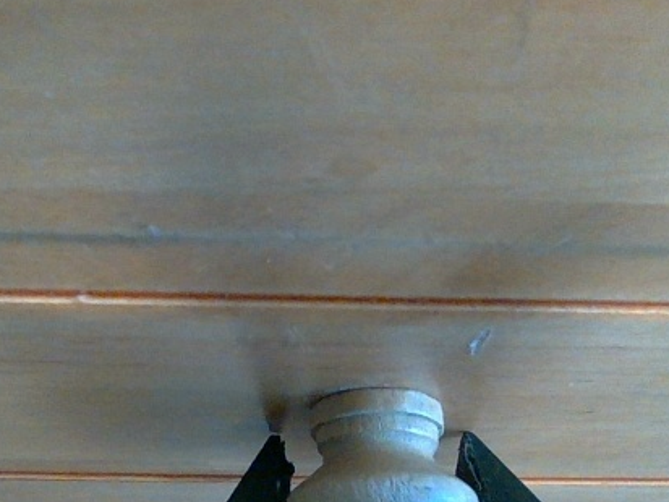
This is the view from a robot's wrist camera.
the spot at (x=515, y=399) distance to camera - 8.5 centimeters
the spot at (x=455, y=496) distance to camera - 7.5 centimeters
the spot at (x=334, y=177) distance to camera - 5.2 centimeters
the spot at (x=344, y=5) distance to camera - 4.0 centimeters
the spot at (x=107, y=368) distance to camera - 7.4 centimeters
the spot at (x=543, y=337) distance to camera - 6.9 centimeters
